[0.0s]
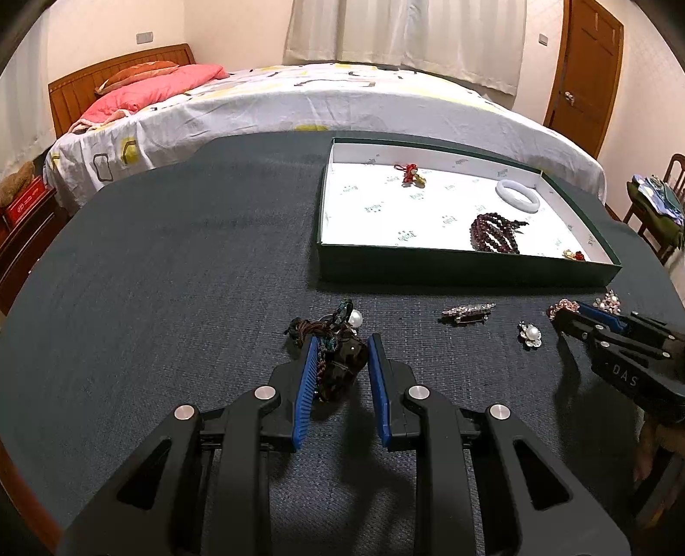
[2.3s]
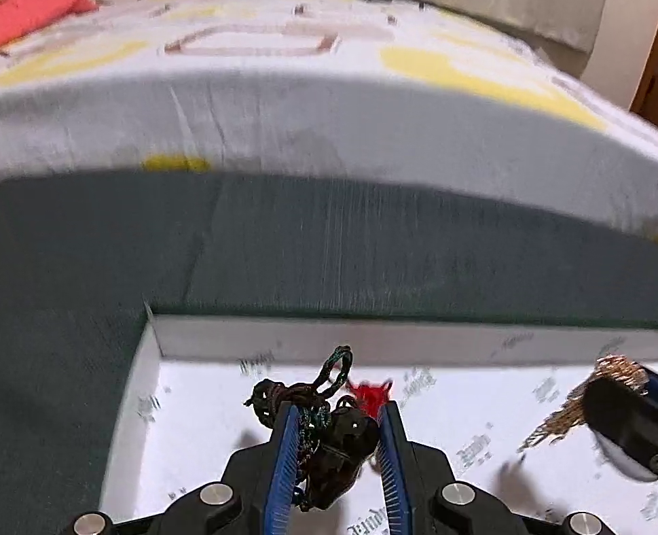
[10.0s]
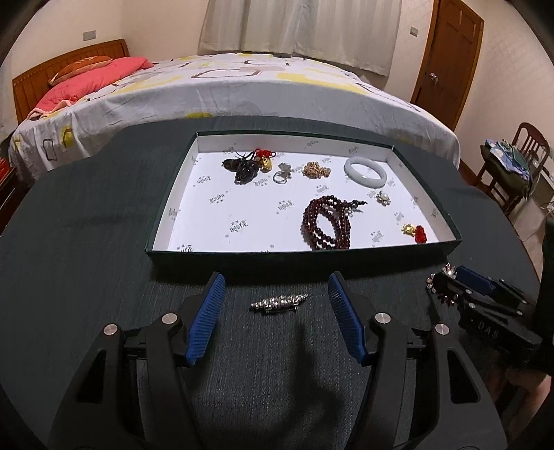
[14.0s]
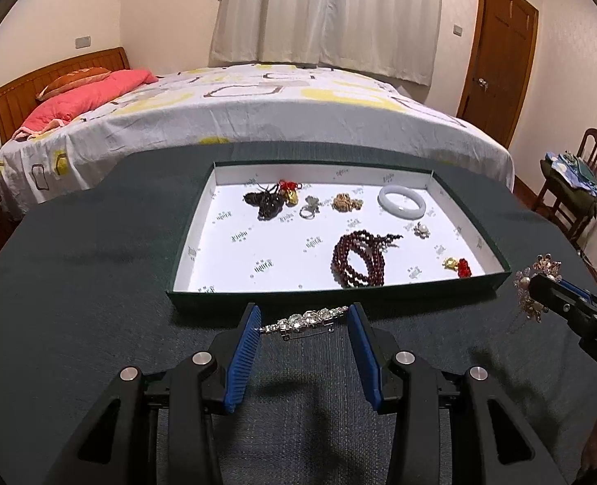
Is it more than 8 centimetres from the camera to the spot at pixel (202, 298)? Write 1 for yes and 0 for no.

1

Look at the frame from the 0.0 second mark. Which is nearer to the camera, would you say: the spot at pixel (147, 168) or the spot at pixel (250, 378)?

the spot at pixel (250, 378)

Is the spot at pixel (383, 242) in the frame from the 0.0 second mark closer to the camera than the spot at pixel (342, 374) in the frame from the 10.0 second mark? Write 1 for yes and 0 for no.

0

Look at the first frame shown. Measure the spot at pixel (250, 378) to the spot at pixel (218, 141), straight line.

about 51.6 centimetres

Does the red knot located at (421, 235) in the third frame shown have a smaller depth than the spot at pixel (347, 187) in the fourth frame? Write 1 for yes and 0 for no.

1

